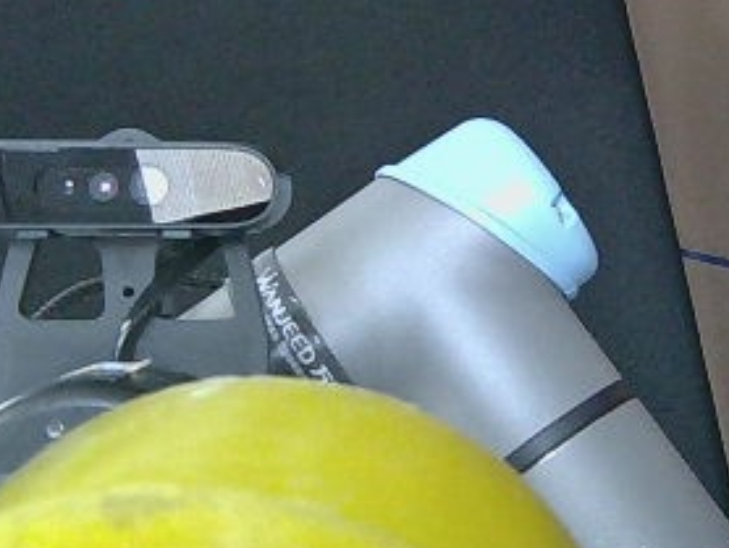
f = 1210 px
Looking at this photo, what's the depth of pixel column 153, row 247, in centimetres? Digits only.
32.6
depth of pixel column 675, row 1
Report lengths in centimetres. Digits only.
119.5
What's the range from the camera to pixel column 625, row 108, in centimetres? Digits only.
141.1
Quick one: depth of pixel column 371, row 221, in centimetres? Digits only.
42.3
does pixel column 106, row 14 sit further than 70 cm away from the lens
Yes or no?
Yes.
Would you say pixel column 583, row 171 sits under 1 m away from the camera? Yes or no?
No.
